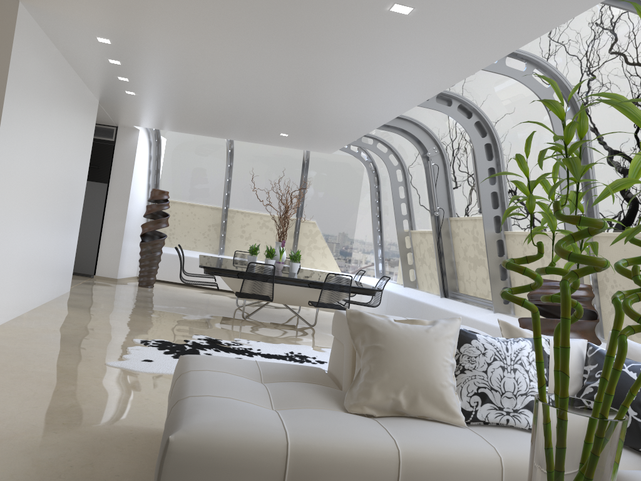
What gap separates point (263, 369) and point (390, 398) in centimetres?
88

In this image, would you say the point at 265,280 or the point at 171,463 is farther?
the point at 265,280

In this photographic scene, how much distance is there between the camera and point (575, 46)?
4.69 m

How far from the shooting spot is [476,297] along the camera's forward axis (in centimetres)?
760

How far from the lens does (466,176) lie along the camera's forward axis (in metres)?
7.69

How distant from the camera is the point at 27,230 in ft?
19.2

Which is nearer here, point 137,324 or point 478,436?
point 478,436

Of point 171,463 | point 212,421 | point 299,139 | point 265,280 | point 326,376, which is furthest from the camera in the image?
point 299,139

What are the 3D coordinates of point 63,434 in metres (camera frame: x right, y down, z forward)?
(-1.40, 1.06, 3.03)

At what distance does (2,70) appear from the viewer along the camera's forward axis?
4676 millimetres

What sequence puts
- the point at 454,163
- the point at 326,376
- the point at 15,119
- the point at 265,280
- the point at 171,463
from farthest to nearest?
the point at 454,163, the point at 265,280, the point at 15,119, the point at 326,376, the point at 171,463

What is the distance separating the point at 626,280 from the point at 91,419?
4455 millimetres

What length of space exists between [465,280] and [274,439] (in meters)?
6.30

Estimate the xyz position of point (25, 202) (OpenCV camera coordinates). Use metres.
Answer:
(-3.00, -0.39, 5.65)

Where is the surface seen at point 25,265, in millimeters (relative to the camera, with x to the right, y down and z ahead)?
(-3179, 274, 5992)

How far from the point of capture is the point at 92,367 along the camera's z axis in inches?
174

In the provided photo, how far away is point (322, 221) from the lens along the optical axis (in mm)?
11618

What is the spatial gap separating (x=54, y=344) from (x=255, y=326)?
121 inches

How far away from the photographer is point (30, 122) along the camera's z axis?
17.8 ft

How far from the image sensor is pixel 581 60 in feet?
15.8

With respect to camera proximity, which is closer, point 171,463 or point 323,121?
point 171,463

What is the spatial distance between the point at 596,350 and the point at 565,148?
84.4 inches

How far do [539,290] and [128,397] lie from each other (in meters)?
3.24
